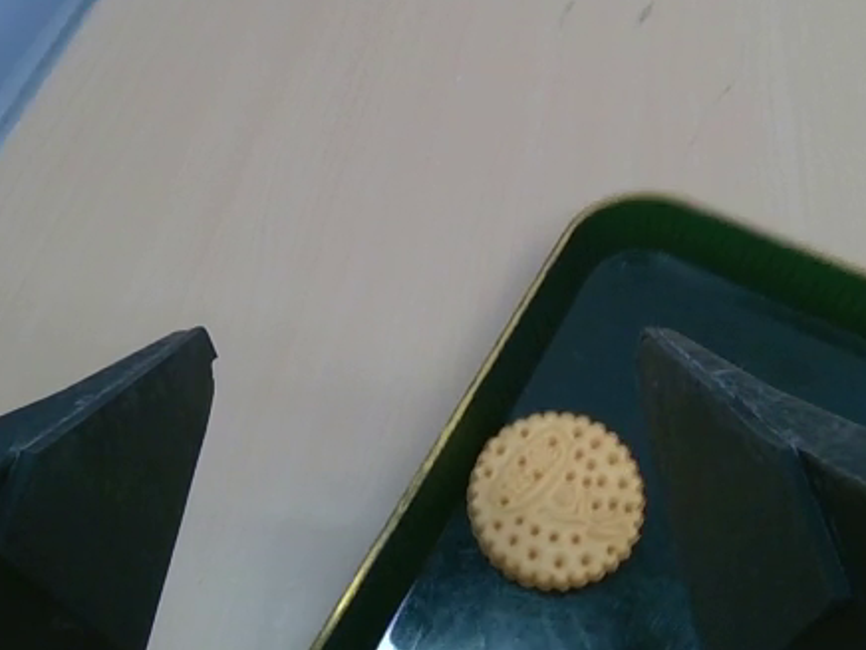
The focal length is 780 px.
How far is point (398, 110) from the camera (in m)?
0.316
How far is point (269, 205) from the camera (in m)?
0.292
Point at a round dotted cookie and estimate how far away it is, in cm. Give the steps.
Pixel: (557, 486)
Edges: (556, 414), (556, 589)
Apparent size = 589 − 414 = 175 px
Real size ≈ 4.7 cm
Depth = focal length × real size ÷ apparent size = 780 × 4.7 ÷ 175 = 20.9 cm
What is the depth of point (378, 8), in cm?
35.3
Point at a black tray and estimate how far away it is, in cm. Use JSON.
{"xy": [430, 641], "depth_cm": 20.4}
